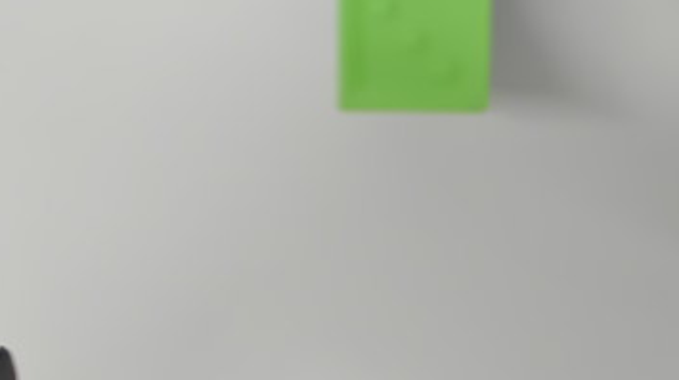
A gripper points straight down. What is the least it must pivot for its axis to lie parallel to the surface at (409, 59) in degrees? 89 degrees
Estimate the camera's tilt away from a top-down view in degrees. 20 degrees
